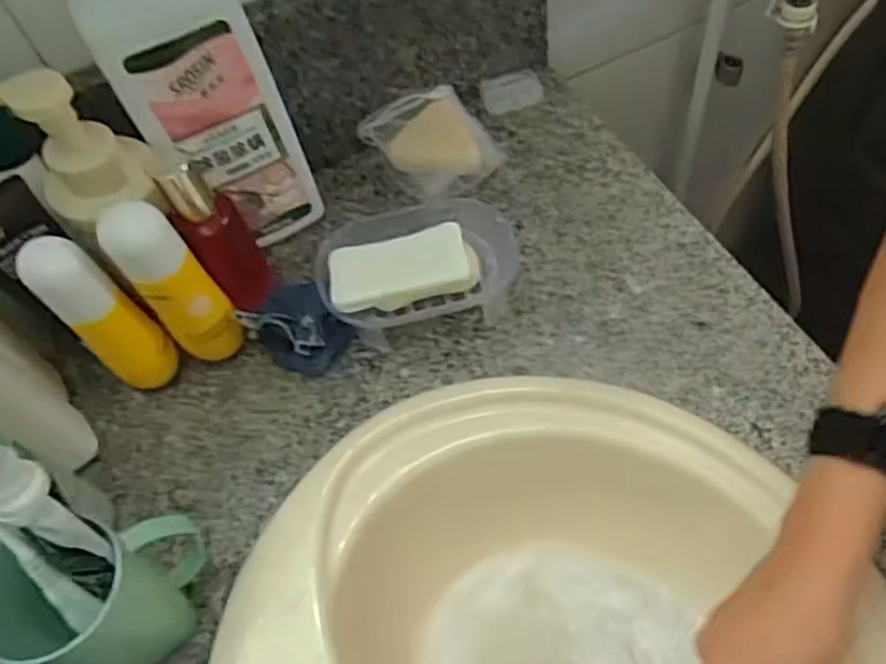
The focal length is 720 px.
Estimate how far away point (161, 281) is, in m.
0.510
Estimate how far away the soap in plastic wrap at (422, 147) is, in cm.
66.3
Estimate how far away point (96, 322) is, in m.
0.502
